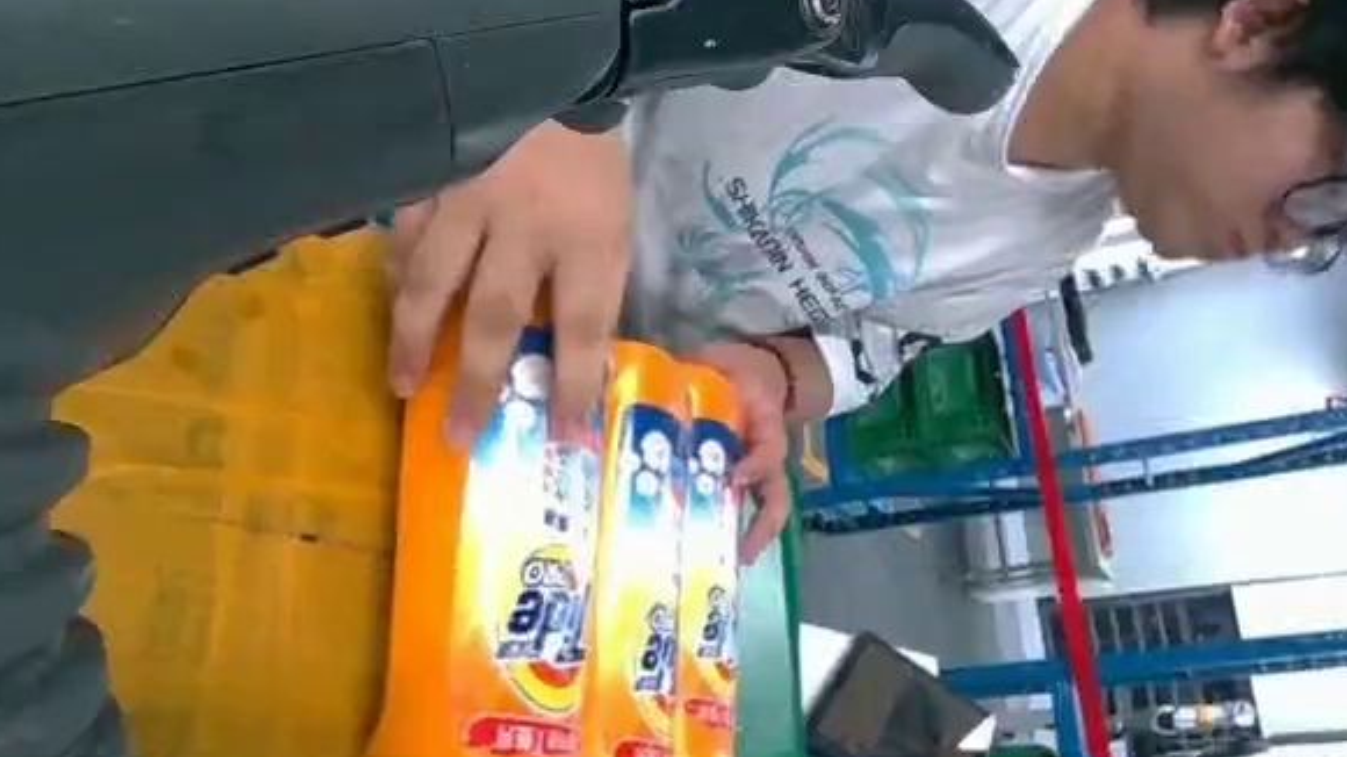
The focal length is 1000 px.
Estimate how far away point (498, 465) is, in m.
0.416
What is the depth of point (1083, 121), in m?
0.651
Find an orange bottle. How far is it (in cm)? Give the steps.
Position in the image: (477, 746)
Opposite edges: (394, 603), (587, 616)
Size in the image = √((587 - 394)² + (616 - 603)²) = 193 px
Actual size ≈ 8.1 cm
Depth = focal length × actual size / size in the image = 1000 × 8.1 / 193 = 42.0 cm
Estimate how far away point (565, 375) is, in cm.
42.6
